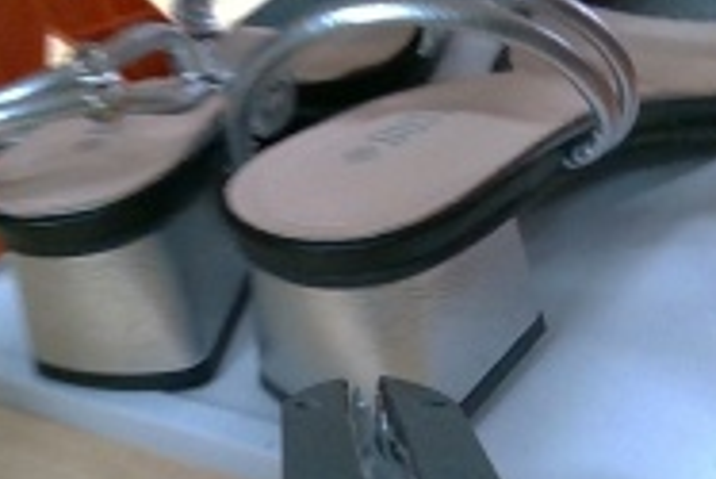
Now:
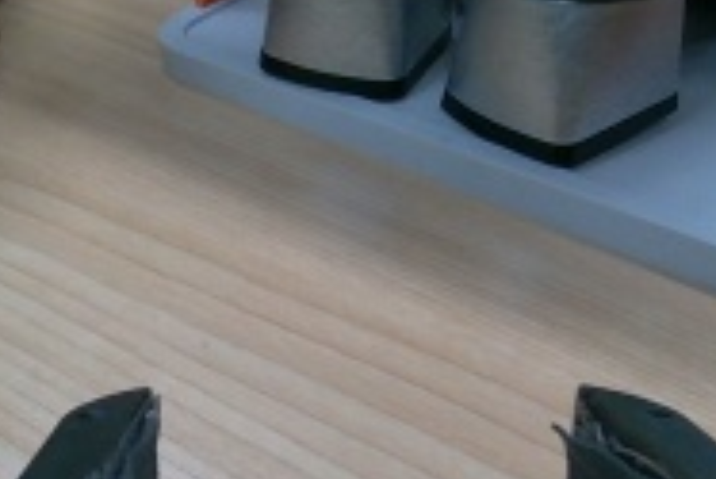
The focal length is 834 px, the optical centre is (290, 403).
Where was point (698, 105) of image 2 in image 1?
[570, 308]
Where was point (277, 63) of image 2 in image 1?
[54, 369]
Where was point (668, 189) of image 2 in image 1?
[563, 463]
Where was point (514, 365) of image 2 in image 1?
out of view
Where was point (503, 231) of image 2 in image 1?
out of view
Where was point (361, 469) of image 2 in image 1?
out of view
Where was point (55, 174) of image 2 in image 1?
out of view
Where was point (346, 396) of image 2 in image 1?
out of view
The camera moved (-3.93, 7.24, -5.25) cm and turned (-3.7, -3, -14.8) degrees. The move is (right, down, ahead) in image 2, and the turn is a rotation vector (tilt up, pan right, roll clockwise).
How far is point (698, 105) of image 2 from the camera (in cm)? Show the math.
Same point in image 1: (570, 308)
Lens distortion: small
Without the rotation = (570, 308) rotated by (3.7, 3, 14.8) degrees = (644, 334)
Parallax in y = 334 - 105 = 229 px
Pixels from centre = 334 - 403 = -69 px
Depth = (focal length · move down - pixels from centre · move ahead) / parallax = (834 · 7.24 - (-69) · (-5.25)) / 229 = (6038.16 - 362.25) / 229 = 5675.91 / 229 = 24.8 cm
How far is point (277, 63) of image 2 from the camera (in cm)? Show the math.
Same point in image 1: (54, 369)
Lens distortion: small
Without the rotation = (54, 369) rotated by (3.7, 3, 14.8) degrees = (122, 263)
Parallax in y = 263 - 63 = 200 px
Pixels from centre = 263 - 403 = -140 px
Depth = (focal length · move down - pixels from centre · move ahead) / parallax = (834 · 7.24 - (-140) · (-5.25)) / 200 = (6038.16 - 735) / 200 = 5303.16 / 200 = 26.5 cm
